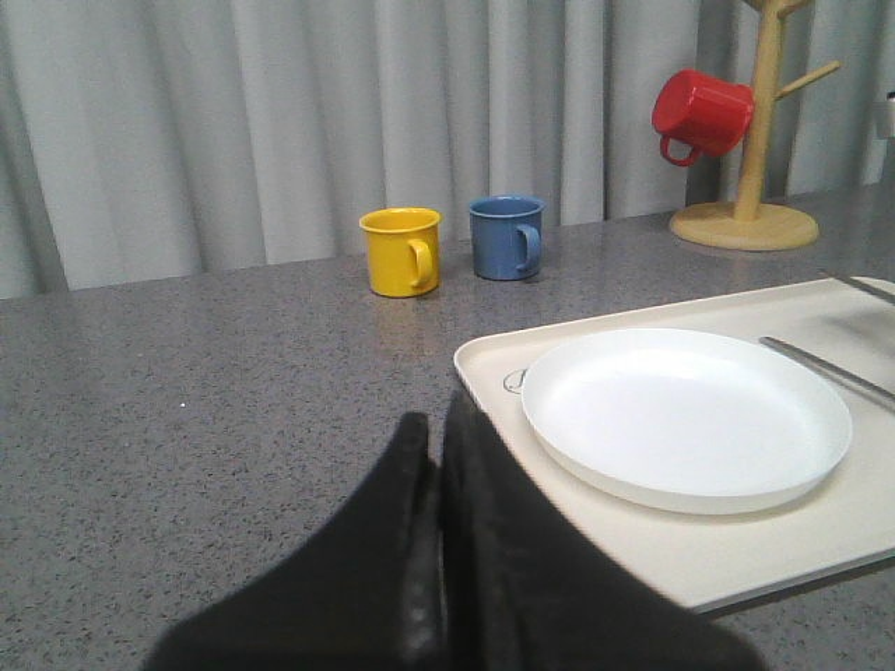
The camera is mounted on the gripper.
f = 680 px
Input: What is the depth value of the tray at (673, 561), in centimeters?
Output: 31.7
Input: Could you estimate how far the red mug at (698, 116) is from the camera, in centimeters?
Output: 67.3
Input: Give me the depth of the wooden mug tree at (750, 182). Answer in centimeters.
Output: 74.4
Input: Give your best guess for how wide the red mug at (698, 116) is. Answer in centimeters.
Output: 9.5
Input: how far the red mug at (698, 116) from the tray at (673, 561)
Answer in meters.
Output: 0.487
